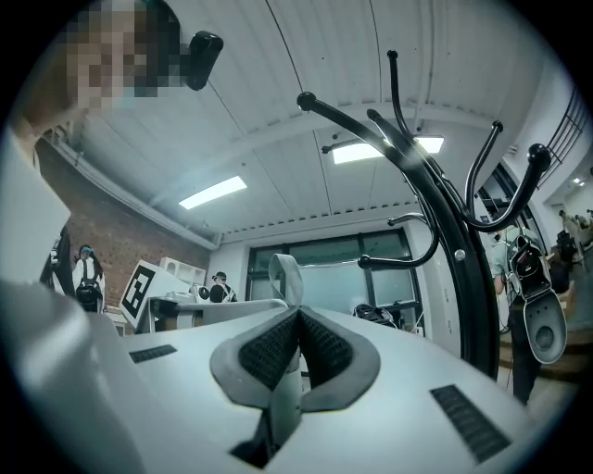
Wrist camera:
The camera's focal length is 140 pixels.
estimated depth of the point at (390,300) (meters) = 2.25
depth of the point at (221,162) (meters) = 1.47
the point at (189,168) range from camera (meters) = 1.63
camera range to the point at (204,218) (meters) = 2.89
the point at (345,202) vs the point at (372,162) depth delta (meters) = 0.80
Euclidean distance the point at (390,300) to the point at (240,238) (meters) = 3.58
